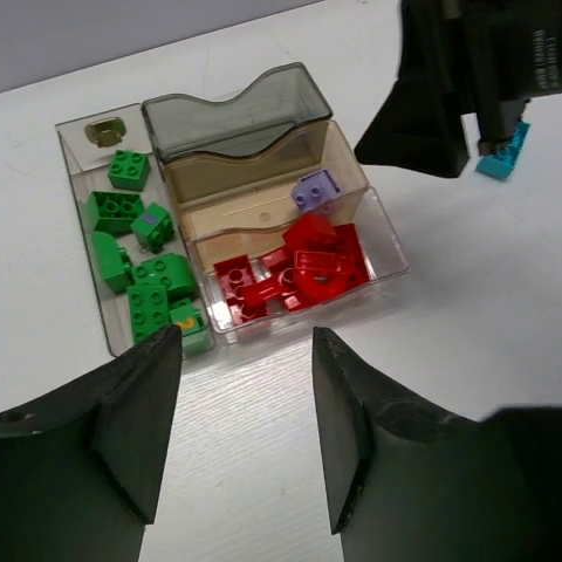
> A vertical partition drawn in the image halfway between the lilac brick at 315,187 and the turquoise lego at 498,166 splits the picture in two. Which part holds the lilac brick at 315,187: left or right?
Left.
> Consider two statements: the lilac brick at 315,187 is to the right of the turquoise lego at 498,166, and the lilac brick at 315,187 is to the left of the turquoise lego at 498,166. Which statement holds, the second claim or the first claim?
The second claim.
